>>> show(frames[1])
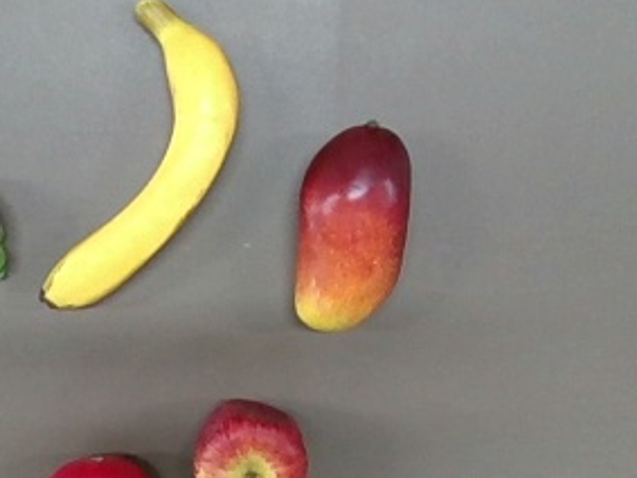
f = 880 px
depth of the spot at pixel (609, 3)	54.7cm.
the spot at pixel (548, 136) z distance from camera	55.3cm.
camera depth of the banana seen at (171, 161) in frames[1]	49.9cm.
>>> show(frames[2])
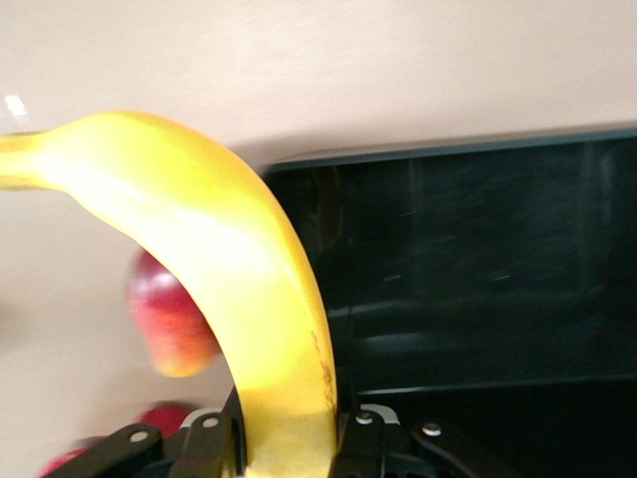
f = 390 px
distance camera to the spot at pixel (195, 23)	25.2cm.
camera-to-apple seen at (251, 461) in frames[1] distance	48.9cm.
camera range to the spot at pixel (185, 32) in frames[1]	49.7cm.
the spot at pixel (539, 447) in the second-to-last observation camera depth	57.8cm.
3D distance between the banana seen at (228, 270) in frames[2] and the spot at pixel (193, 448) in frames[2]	4.8cm.
